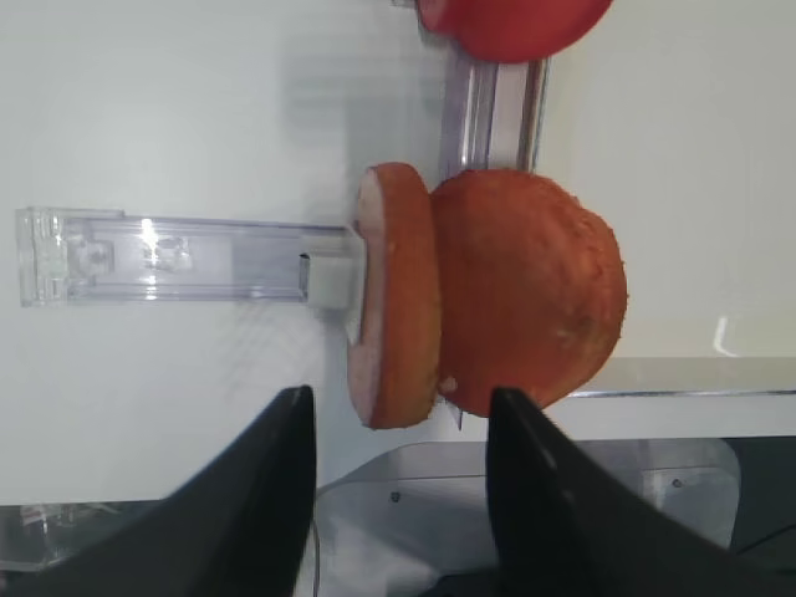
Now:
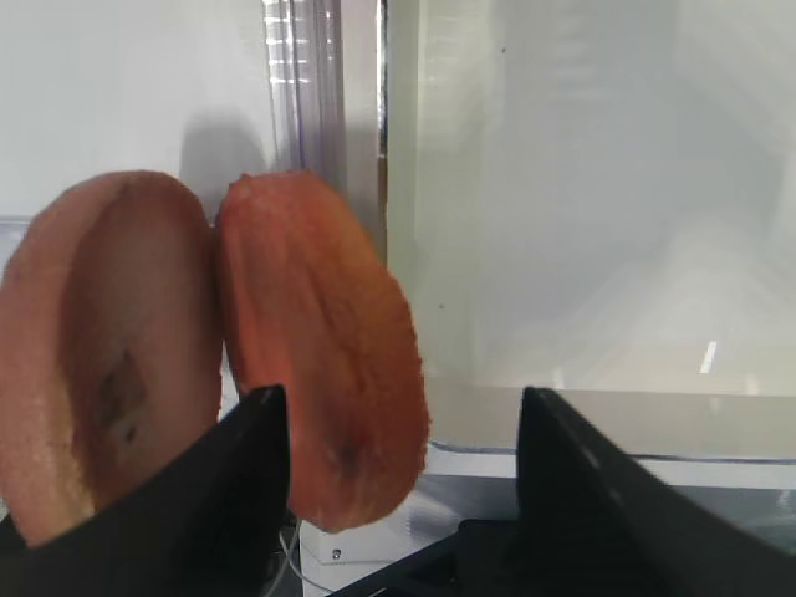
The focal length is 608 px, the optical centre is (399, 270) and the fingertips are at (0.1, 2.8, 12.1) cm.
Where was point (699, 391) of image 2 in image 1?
[713, 355]
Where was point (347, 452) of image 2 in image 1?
[585, 318]
